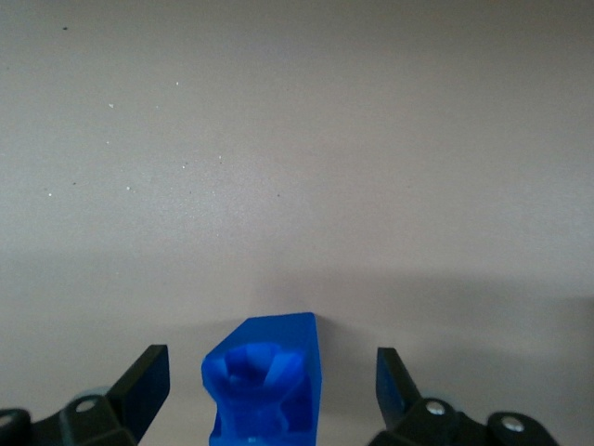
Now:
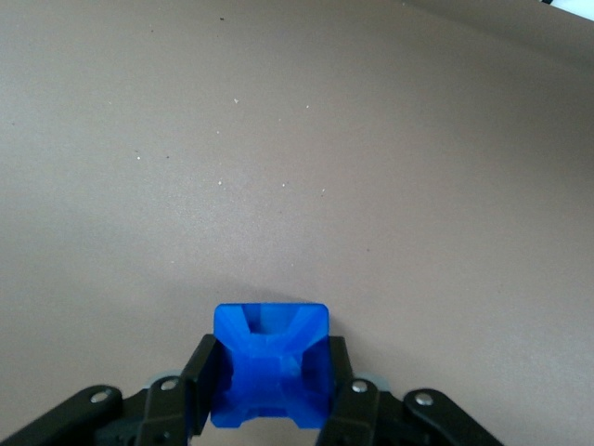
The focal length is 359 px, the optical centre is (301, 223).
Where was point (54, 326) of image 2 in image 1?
[45, 364]
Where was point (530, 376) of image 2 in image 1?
[459, 251]
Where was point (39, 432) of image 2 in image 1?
on the gripper
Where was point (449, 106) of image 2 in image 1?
[309, 25]
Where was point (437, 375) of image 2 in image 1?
[376, 281]
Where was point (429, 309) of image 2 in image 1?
[351, 227]
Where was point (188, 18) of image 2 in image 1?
[34, 40]
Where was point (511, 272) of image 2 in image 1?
[415, 164]
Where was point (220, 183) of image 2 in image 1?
[128, 188]
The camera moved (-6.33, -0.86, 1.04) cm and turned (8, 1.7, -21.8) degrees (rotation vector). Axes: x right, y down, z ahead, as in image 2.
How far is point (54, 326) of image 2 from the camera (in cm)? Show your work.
Match in image 1: (45, 364)
Lens distortion: small
Corrected for the turn = (45, 364) rotated by (-8, -1.7, 21.8) degrees = (-31, 310)
Parallax in x = -31 - 54 = -85 px
Pixels from centre = -31 - 301 = -332 px
Depth = (focal length · move right - pixels from centre · move ahead) / parallax = (359 · (-6.33) - (-332) · 1.04) / (-85) = (-2272.47 - (-345.28)) / (-85) = -1927.19 / (-85) = 22.7 cm
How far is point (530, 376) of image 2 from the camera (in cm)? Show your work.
Match in image 1: (459, 251)
Lens distortion: small
Corrected for the turn = (459, 251) rotated by (-8, -1.7, 21.8) degrees = (420, 357)
Parallax in x = 420 - 530 = -110 px
Pixels from centre = 420 - 301 = 119 px
Depth = (focal length · move right - pixels from centre · move ahead) / parallax = (359 · (-6.33) - 119 · 1.04) / (-110) = (-2272.47 - 123.76) / (-110) = -2396.23 / (-110) = 21.8 cm
